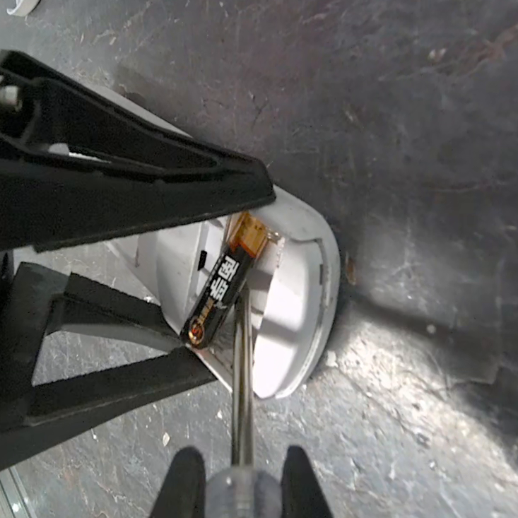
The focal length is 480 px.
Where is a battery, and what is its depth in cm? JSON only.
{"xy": [249, 237], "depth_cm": 13.5}
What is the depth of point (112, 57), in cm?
21.8
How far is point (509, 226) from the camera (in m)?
0.10
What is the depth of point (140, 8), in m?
0.20
